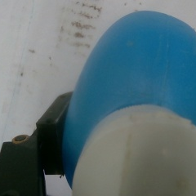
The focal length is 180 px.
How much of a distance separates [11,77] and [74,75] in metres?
0.079

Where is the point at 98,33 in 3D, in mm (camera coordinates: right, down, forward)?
(1, -76, 210)

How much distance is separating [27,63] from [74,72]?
0.059 meters

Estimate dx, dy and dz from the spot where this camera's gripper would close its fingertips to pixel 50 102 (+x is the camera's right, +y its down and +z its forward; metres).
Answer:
(-0.078, -0.002, 0.117)

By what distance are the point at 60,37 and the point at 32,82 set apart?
6.6cm

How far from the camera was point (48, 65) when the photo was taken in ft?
0.727

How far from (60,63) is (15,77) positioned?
61 millimetres

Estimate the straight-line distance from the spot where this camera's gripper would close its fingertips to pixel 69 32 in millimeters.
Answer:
140

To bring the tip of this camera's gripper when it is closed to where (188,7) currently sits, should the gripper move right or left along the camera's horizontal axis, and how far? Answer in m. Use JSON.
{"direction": "right", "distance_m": 0.086}

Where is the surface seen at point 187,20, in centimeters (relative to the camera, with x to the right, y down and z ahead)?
(10.4, -8.9, 19.8)

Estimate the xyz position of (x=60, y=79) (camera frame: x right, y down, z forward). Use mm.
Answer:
(-47, -23, 223)

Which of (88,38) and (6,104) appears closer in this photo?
(88,38)

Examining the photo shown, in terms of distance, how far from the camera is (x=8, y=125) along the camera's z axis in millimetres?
240

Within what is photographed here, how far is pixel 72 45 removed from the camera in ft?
0.704

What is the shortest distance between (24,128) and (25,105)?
0.031m

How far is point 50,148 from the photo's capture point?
0.260ft

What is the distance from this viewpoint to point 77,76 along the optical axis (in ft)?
0.723

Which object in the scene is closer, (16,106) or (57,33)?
(57,33)

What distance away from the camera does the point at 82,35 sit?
0.212 metres

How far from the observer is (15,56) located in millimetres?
223

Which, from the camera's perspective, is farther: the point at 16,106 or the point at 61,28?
the point at 16,106

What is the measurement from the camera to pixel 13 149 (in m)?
0.069

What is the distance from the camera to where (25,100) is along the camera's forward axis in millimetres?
232

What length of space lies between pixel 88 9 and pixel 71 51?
0.053 metres
